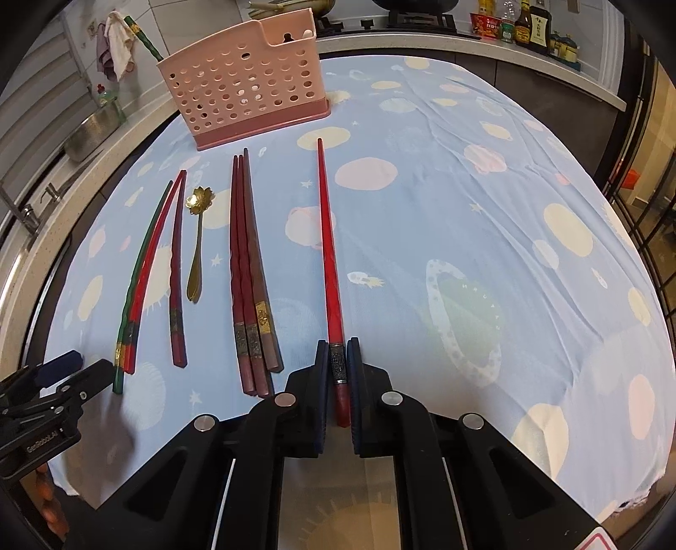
Operator: What depth would a depth sensor at the camera report for the single red chopstick at [326, 245]?
Robot: ~0.160 m
Operator: Need depth of the spot at pixel [163, 331] from the camera.
Robot: ~0.147 m
Operator: depth check: the blue planet-print tablecloth at [464, 190] beyond the spot at pixel [202, 159]? Return a boolean.
Robot: false
Operator: Determine whether the spot at pixel [440, 121] is positioned at a distance of less than 0.6 m from the camera. Return a boolean.
Robot: true
Operator: please estimate depth for the spot at pixel [508, 248]
Robot: ~0.140 m
Operator: Of the spot at pixel [357, 132] and the spot at pixel [352, 237], which one is farther from the camera?
Robot: the spot at pixel [357, 132]
Operator: Tell me the distance from the viewpoint to the spot at pixel [500, 193].
Robot: ~0.165 m
Operator: From the spot at pixel [352, 237], how far is the single red chopstick at [326, 245]?
Robot: ~0.017 m
